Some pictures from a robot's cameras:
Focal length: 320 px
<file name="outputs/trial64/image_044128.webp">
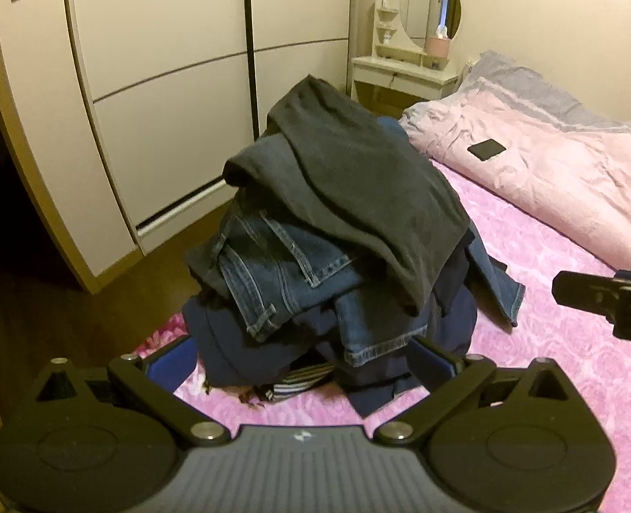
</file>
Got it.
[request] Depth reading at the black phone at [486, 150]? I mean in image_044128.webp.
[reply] 85.7 centimetres.
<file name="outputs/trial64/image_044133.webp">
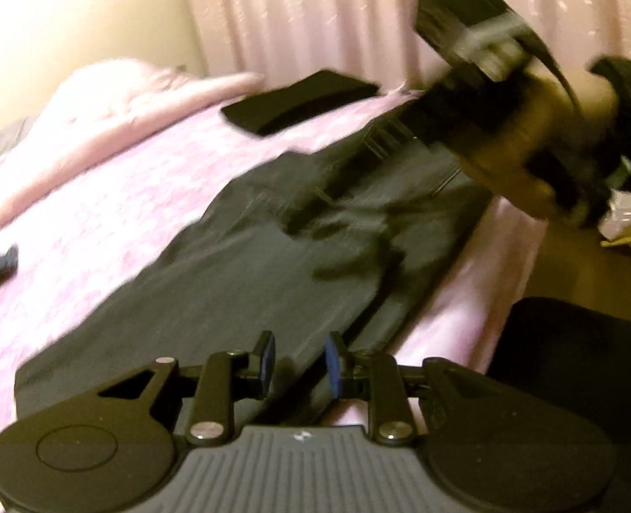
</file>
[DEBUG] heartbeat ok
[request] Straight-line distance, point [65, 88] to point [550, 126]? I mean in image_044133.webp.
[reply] 138.6 centimetres.
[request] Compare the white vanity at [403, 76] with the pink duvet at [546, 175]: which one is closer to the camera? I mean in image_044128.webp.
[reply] The pink duvet.
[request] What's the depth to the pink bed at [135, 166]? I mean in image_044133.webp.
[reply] 62.2 centimetres.
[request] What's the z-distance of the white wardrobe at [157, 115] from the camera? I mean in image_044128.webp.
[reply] 109.5 centimetres.
